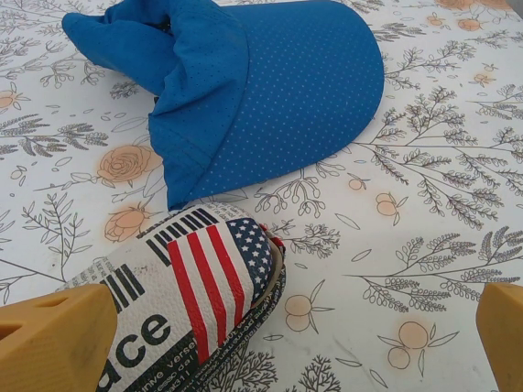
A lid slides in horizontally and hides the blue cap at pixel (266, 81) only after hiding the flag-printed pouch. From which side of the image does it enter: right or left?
left
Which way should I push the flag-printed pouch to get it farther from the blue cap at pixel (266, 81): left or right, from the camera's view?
left
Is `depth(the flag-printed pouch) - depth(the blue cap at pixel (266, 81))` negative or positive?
negative
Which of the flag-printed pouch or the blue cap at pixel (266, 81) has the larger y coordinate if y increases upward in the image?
the blue cap
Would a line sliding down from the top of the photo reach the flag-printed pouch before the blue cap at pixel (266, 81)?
no
